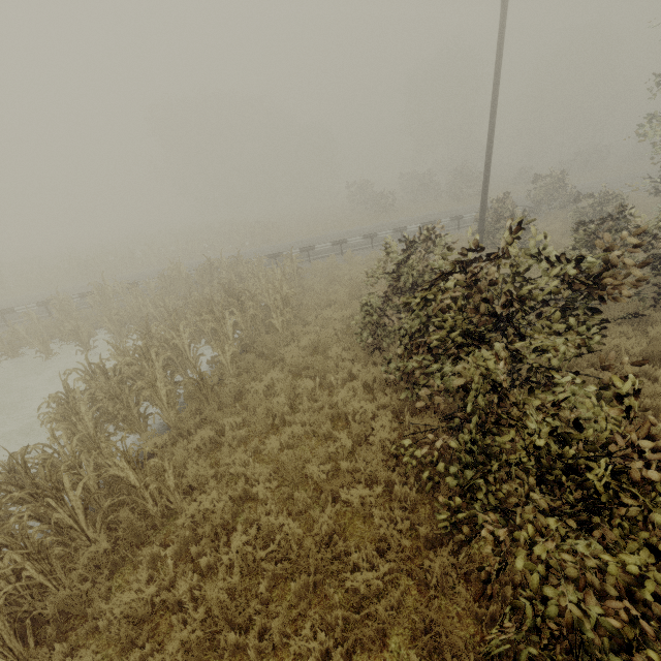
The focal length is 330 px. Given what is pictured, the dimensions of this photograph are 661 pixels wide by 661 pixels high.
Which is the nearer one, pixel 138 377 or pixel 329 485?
pixel 329 485

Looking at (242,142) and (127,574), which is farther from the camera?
(242,142)

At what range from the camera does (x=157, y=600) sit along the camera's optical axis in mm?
4254

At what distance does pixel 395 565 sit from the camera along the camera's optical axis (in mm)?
4242

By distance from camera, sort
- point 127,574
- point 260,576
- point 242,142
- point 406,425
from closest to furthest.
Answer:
point 260,576
point 127,574
point 406,425
point 242,142

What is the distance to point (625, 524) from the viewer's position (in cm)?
256

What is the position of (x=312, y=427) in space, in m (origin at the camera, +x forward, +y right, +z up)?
(6.98, -0.38, -2.04)

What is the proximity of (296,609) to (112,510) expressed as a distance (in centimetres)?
377

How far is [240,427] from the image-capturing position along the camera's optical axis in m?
7.59

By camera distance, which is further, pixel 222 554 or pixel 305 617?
pixel 222 554

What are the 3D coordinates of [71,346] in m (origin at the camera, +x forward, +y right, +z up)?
(14.62, -11.44, -0.71)

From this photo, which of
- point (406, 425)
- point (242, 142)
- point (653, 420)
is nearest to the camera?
point (653, 420)

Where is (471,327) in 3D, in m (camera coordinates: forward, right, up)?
(5.04, 2.15, 0.04)

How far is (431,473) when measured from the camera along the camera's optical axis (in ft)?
18.5

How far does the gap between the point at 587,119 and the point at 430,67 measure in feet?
96.0

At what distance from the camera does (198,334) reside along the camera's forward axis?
449 inches
